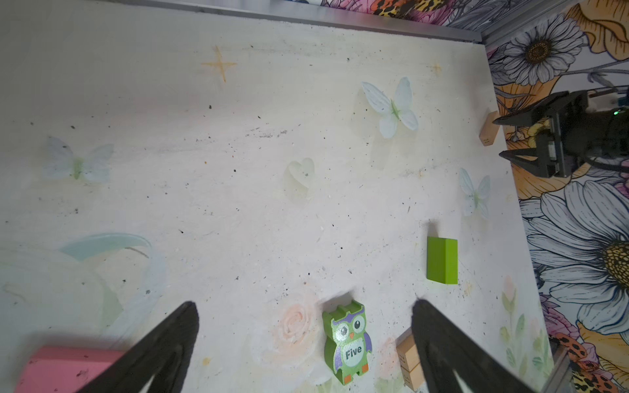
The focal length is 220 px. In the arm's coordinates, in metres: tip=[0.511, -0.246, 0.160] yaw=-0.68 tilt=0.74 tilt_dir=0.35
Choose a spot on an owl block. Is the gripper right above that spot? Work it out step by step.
Owl block: at (348, 343)
Spot straight below the gripper: (242, 264)
Offset right in the picture ≈ 0.115 m
Offset up in the picture ≈ -0.086 m
Picture right, in the arm's axes = (cos(yaw), sin(yaw)) = (cos(-0.68), sin(-0.68)) = (0.778, -0.629)
Picture up, in the arm's axes = (-sin(yaw), cos(yaw)) = (0.629, 0.778)
Move = offset right * picture right + offset up * picture up = 0.115 * (0.778, -0.629) + (-0.086) * (0.629, 0.778) = (0.035, -0.139) m
New position = tip + move = (0.511, -0.246) + (0.035, -0.139) = (0.546, -0.385) m
Distance to move = sqrt(0.035^2 + (-0.139)^2) = 0.143 m
Lined up (within 0.02 m)? 0.143 >= 0.02, so no
